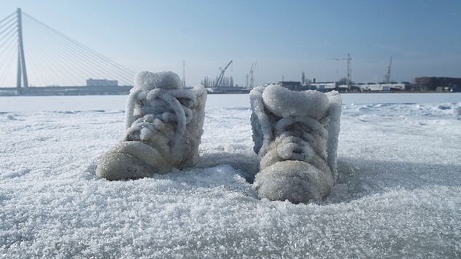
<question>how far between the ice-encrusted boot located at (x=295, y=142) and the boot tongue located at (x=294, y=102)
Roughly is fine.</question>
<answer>About 8 cm</answer>
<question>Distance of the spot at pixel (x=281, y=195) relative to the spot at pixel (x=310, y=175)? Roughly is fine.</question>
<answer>About 5 cm</answer>
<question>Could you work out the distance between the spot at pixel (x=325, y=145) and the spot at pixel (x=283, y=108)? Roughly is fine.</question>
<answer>About 10 cm</answer>
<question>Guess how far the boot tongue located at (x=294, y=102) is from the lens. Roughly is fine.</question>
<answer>About 78 cm</answer>
